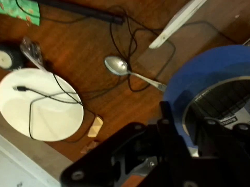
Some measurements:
So how far is the spoon at x=116, y=65 from the spot at x=192, y=49? -> ~192 mm
How far does the camera sit from the blue tape roll at x=215, y=69? -> ~132 mm
The white plate at x=59, y=124: more than 300 mm from the lens or not? -> Yes
If I'm looking through this camera, how far away is the spoon at x=116, y=65? -> ~482 mm
Under 300 mm from the camera, the spot at x=211, y=73? -> Yes
